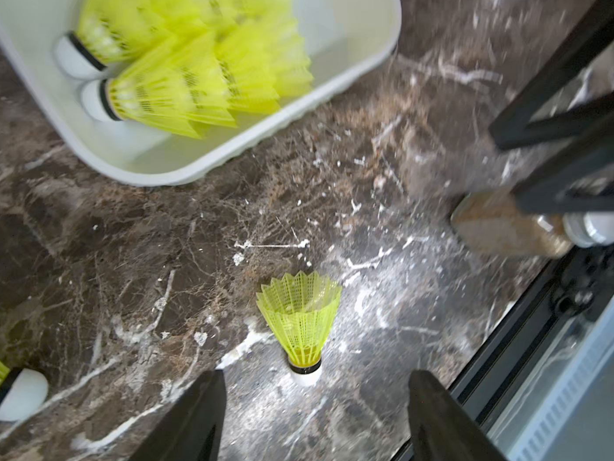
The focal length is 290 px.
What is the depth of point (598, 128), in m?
0.105
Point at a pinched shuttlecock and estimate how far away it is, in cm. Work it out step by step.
Location: (306, 318)
Endpoints: (264, 317), (328, 334)
Apparent size = √((328 - 264)² + (334 - 317)²) = 66 px
True size ≈ 5.0 cm
Depth = focal length · true size / apparent size = 290 · 5.0 / 66 = 22.0 cm
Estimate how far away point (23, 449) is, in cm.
19.5
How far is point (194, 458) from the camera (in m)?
0.075
